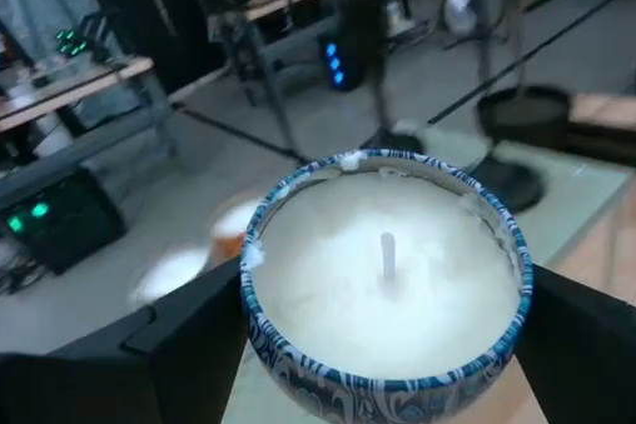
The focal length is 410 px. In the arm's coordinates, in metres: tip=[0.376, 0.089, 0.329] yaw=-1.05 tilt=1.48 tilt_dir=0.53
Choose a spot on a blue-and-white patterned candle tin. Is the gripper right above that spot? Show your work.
Blue-and-white patterned candle tin: at (388, 322)
Where the gripper would land: (377, 275)
Gap right in the image ≈ 0.001 m
Gap up in the image ≈ -0.016 m
Image right, in the arm's axes = (cos(yaw), sin(yaw)) = (cos(-1.05), sin(-1.05)) = (0.498, -0.867)
Image up, in the arm's axes = (-sin(yaw), cos(yaw)) = (0.867, 0.498)
Move = gap right × image right + gap up × image up = 0.001 × (0.498, -0.867) + (-0.016) × (0.867, 0.498) = (-0.013, -0.009) m
Target = tip + move = (0.376, 0.089) + (-0.013, -0.009) = (0.363, 0.080) m
Length of the move = √((-0.013)² + (-0.009)²) = 0.016 m
Lined up (within 0.02 m)? 0.016 < 0.02, so yes
